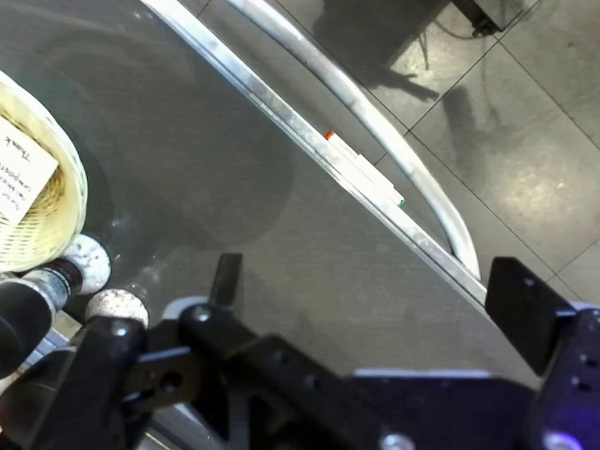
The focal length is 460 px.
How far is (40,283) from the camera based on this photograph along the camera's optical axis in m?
0.345

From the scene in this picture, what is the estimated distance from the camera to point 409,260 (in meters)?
0.431

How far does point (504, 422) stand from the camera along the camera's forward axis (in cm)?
8.5

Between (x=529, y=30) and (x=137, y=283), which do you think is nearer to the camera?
(x=137, y=283)

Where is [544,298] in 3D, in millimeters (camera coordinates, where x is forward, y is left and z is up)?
(132, -69, -21)

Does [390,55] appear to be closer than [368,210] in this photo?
No

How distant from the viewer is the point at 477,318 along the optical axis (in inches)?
17.79

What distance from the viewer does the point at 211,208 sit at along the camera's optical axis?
0.414 meters

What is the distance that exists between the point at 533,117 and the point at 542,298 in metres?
1.305

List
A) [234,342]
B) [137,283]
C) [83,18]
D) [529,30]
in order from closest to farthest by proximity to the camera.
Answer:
[234,342]
[83,18]
[137,283]
[529,30]

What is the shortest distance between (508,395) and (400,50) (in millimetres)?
1239

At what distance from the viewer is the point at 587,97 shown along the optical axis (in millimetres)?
1249

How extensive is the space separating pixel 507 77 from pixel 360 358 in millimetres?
1053

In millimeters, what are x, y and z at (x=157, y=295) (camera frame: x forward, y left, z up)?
(439, 138, -68)

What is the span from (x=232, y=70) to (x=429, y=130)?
0.979 m

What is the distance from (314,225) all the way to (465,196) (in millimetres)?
1026

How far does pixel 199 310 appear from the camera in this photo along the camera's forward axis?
11.4 cm

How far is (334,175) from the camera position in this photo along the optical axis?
16.06 inches

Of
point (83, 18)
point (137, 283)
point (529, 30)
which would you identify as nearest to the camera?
point (83, 18)

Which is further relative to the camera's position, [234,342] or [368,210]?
[368,210]

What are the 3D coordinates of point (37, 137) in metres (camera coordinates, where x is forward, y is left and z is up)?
(0.386, 0.226, 0.075)

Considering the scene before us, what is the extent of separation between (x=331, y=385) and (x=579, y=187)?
1474 millimetres

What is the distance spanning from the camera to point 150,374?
10.9cm
